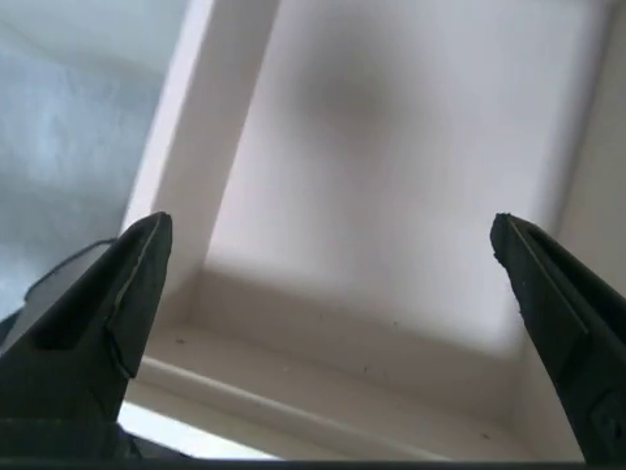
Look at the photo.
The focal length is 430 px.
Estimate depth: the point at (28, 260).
87 centimetres

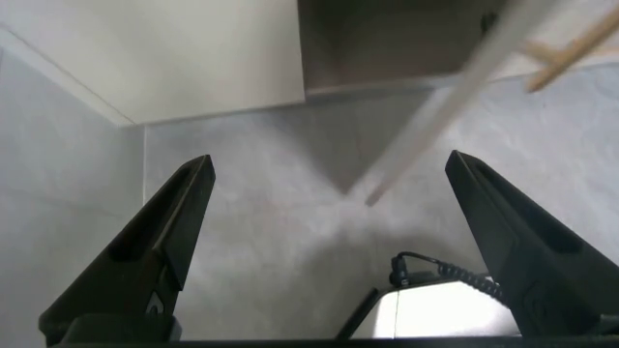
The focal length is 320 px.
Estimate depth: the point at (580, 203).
79 centimetres

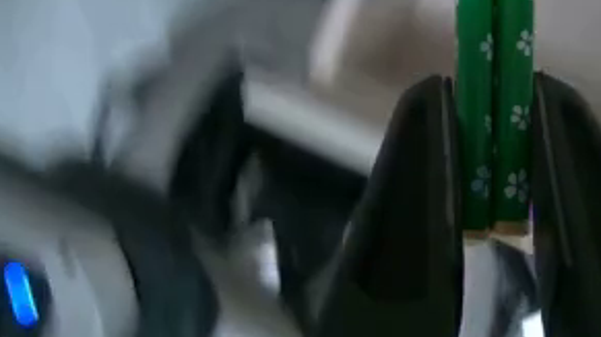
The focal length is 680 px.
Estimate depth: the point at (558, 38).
50 centimetres

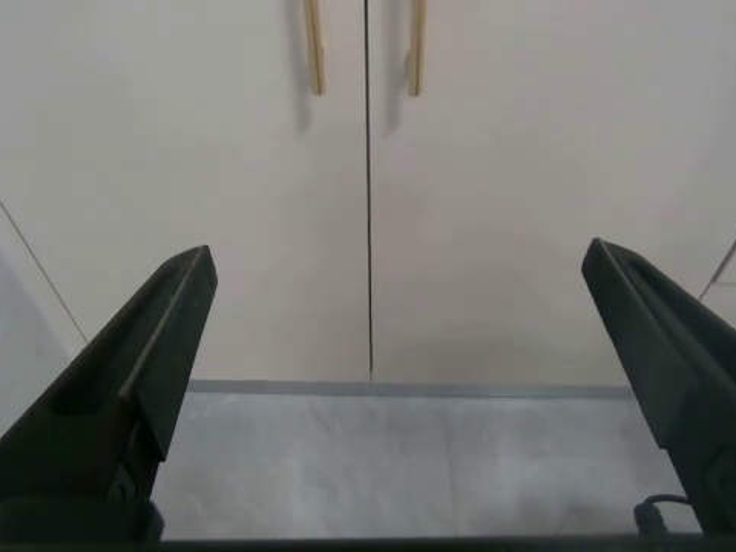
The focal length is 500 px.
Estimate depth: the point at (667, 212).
52 centimetres

